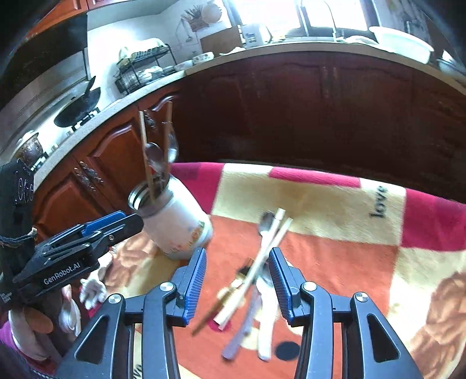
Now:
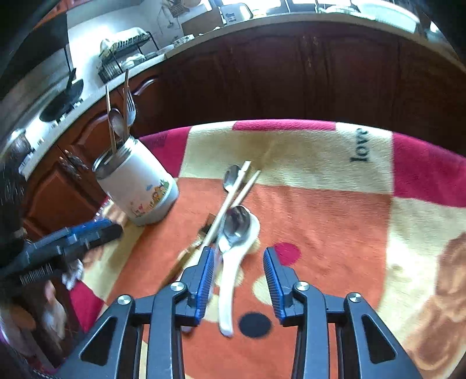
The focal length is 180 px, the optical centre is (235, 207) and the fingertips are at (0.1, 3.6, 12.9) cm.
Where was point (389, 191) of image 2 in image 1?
[397, 242]
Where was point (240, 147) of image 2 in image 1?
[275, 195]
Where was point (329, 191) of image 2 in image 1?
[350, 242]
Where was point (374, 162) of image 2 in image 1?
[388, 218]
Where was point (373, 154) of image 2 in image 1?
[389, 210]
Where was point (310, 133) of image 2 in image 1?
[338, 188]
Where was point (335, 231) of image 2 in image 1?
[353, 277]
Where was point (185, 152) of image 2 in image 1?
[219, 189]
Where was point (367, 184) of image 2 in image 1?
[381, 237]
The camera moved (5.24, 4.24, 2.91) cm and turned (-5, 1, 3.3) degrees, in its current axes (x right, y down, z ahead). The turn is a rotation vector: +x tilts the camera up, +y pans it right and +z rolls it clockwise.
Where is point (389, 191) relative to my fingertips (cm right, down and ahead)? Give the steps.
Match in image 1: (397, 242)
Lens distortion: too large to triangulate
Depth ≈ 16.0 cm
Right of the camera ≈ 19.0 cm
Down from the camera ≈ -2.0 cm
Offset = (right, down, depth) − fingertips = (19.0, -2.0, 16.0) − (0.1, 3.6, 12.9) = (18.9, -5.6, 3.1) cm
Between the fingers? no
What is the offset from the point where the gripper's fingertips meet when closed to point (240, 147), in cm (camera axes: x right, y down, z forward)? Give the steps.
Match in image 1: (275, 195)
Lens distortion: small
With the camera's turn undone = (275, 195) rotated by (5, -1, -3.3) degrees = (271, 177)
Shift in x = 271 − 240 = 31 px
Pixels from centre = 271 − 235 = 36 px
Depth = (focal length × move right − pixels from centre × move ahead) ÷ shift = (180 × 5.24 − 36 × 2.91) ÷ 31 = (943.2 − 104.76) ÷ 31 = 838.44 ÷ 31 = 27.0 cm
Right of the camera ≈ 0.9 cm
Down from the camera ≈ -9.2 cm
Offset = (right, down, depth) − fingertips = (0.9, -9.2, 27.0) − (0.1, 3.6, 12.9) = (0.8, -12.8, 14.1) cm
Between the fingers? no
